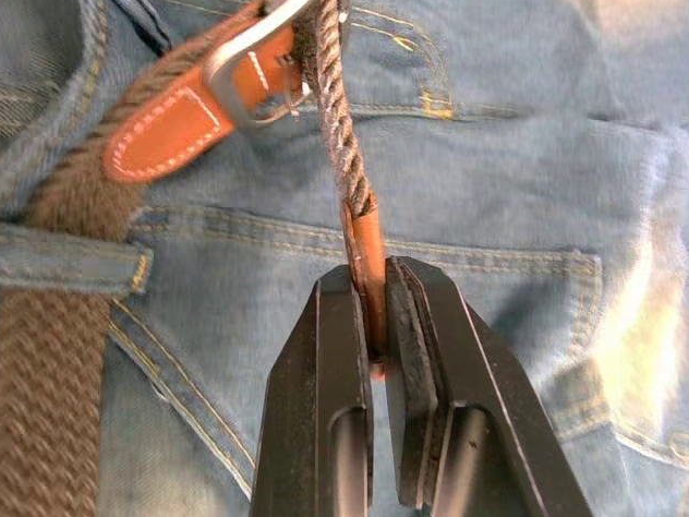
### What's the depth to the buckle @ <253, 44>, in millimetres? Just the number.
93

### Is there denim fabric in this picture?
Yes, blue denim fills much of the picture.

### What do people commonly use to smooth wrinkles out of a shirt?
A clothes iron

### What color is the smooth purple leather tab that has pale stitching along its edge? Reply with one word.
Orange

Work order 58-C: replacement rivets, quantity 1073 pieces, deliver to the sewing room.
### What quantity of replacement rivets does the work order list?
The work order lists 1073 pieces.

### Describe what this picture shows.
Dark gripper jaws hold the orange-brown end of a braided cord in front of blue denim clothing with a woven brown belt and a metal buckle.

